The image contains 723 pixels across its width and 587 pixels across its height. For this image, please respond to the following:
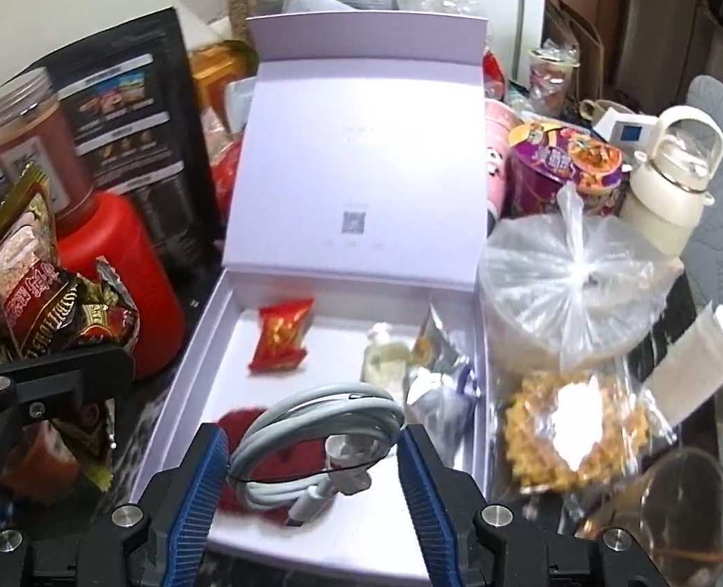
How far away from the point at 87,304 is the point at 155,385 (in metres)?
0.27

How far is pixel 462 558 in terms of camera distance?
6.6 centimetres

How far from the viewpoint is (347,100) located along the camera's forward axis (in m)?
0.37

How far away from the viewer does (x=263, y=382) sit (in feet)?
1.13

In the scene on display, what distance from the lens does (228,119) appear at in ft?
1.60

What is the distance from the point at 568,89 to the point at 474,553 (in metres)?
0.76

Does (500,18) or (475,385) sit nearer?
(475,385)

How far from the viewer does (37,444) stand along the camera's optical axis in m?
0.23

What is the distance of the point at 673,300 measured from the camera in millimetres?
408

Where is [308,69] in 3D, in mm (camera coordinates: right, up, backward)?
(-47, 224, -379)

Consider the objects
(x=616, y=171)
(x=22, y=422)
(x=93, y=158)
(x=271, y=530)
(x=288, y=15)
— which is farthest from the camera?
(x=616, y=171)

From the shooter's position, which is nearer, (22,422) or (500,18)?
(22,422)

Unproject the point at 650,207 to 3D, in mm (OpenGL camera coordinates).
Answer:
(327, 100, -392)

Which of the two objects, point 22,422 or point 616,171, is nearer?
point 22,422

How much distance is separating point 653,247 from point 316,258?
282 mm

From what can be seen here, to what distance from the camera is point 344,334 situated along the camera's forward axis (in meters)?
0.38

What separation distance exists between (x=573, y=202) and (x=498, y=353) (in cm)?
14.6

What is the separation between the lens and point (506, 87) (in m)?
0.65

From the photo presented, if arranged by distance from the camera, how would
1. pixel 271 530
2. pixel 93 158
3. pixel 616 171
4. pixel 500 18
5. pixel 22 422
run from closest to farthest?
pixel 22 422
pixel 271 530
pixel 93 158
pixel 616 171
pixel 500 18

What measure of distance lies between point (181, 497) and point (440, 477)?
0.06 metres

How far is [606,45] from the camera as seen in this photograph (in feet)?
9.05

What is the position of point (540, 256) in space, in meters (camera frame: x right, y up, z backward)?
(0.136, 0.029, -0.303)

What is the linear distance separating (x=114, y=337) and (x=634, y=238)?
35.2cm
